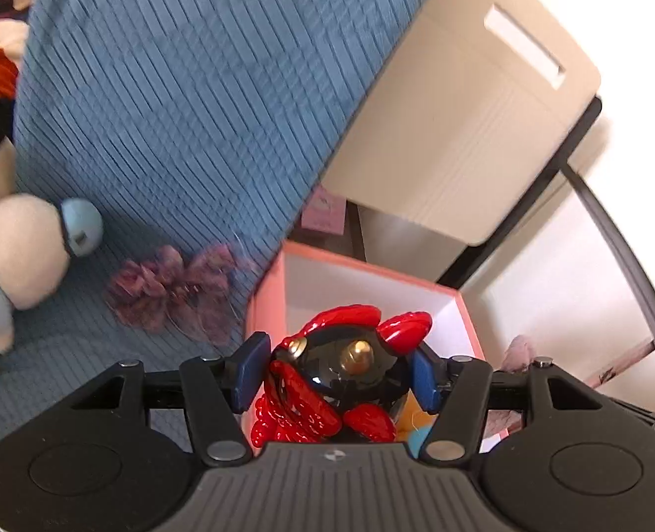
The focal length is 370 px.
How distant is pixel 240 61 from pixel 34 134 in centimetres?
25.2

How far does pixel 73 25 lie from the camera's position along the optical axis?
0.234 m

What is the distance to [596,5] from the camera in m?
0.506

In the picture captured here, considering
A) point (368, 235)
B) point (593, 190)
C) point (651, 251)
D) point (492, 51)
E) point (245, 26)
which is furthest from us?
point (368, 235)

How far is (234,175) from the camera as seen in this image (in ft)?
1.215

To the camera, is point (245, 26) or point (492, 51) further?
point (492, 51)

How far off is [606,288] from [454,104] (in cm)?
34.5

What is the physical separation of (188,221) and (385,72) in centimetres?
28.0

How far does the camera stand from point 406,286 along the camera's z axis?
1.753 feet

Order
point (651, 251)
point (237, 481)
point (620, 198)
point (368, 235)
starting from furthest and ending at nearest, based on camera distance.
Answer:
point (368, 235) > point (620, 198) > point (651, 251) > point (237, 481)

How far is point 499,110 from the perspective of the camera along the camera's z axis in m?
0.394

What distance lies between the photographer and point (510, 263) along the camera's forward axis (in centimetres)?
65.3

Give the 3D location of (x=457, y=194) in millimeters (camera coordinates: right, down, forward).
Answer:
(177, -98, 480)

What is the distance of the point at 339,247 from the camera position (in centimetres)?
125.8

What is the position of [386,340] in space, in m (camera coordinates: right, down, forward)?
(0.021, 0.027, 0.132)

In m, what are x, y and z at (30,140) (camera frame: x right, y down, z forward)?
(-0.338, -0.138, 0.299)

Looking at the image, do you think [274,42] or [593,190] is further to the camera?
[593,190]

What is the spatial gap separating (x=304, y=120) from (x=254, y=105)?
0.166ft

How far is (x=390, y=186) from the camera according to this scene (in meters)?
0.456

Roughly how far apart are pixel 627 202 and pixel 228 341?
2.099 ft

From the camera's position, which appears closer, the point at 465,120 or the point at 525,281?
the point at 465,120

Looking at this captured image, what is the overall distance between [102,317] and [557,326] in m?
0.644

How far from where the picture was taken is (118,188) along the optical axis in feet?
1.221
